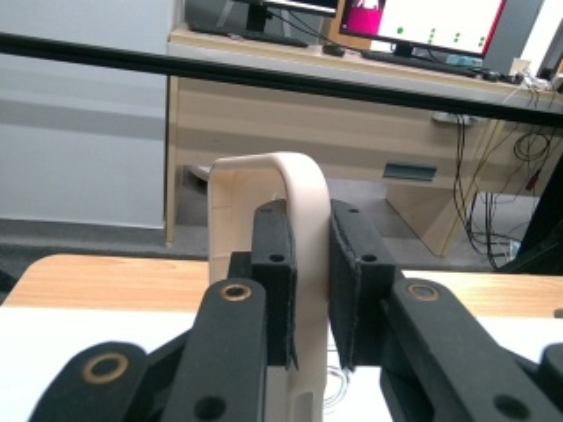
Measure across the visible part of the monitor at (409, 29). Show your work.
Real span ≈ 62.8 cm
Edges: (340, 29), (495, 29)
Span in the image = 495 − 340 = 155 px
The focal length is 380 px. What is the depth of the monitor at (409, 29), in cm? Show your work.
Distance from the camera = focal length × real span / span in the image = 380 × 62.8 / 155 = 154.0 cm
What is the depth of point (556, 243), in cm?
130.0
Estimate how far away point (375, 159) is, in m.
1.43
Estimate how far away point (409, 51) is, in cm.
161.5
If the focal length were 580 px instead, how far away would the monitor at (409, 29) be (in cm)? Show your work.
Distance from the camera = focal length × real span / span in the image = 580 × 62.8 / 155 = 235.0 cm
